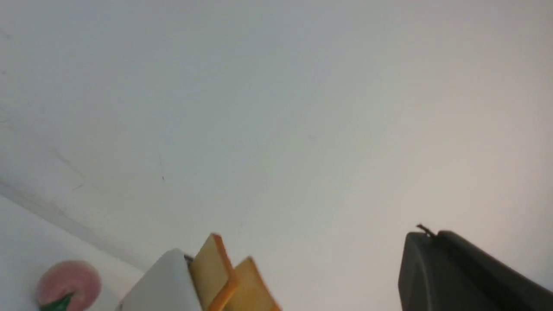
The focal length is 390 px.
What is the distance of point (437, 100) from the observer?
0.814 metres

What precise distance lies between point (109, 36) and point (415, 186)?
69.2 centimetres

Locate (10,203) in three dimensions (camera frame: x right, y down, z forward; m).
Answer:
(-0.464, 0.074, 0.677)

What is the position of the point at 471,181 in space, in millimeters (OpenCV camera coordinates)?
(451, 49, 920)

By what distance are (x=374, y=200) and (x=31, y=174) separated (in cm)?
68.7

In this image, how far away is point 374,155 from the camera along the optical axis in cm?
83.5

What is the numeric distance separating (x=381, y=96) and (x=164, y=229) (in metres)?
0.514

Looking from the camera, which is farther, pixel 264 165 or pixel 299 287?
pixel 299 287

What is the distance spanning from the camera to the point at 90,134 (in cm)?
69.9

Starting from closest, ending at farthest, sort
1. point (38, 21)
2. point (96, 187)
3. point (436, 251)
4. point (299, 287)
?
point (436, 251)
point (38, 21)
point (96, 187)
point (299, 287)

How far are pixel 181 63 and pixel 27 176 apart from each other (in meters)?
0.345

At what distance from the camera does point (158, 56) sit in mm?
665

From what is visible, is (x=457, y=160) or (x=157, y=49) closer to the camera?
(x=157, y=49)

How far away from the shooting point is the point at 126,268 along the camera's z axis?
2.569 feet

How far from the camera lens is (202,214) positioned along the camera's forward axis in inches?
31.71

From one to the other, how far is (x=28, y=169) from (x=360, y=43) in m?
0.643

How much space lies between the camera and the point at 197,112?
0.717 metres

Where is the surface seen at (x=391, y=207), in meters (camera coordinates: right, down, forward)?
(0.261, 0.108, 0.904)

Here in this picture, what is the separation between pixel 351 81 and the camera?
753 millimetres

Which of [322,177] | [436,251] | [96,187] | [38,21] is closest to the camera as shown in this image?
[436,251]

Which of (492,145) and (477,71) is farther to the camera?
(492,145)

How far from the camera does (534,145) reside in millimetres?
919

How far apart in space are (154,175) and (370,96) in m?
0.449
